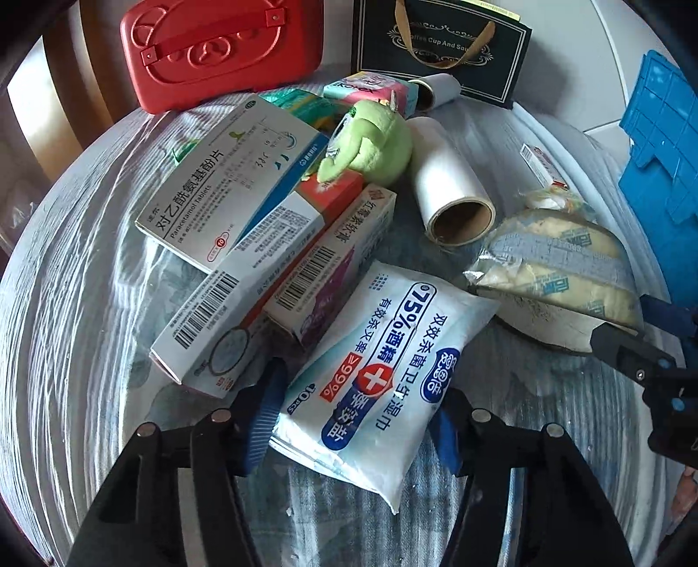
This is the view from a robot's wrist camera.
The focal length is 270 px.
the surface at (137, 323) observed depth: 0.111 metres
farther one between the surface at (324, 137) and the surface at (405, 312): the surface at (324, 137)
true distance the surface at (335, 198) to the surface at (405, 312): 0.066 metres
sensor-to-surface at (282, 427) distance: 0.096 metres
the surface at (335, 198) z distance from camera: 0.129 metres
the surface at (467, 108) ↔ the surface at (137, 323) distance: 0.444 metres
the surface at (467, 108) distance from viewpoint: 0.291 metres
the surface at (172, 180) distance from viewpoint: 0.119 metres
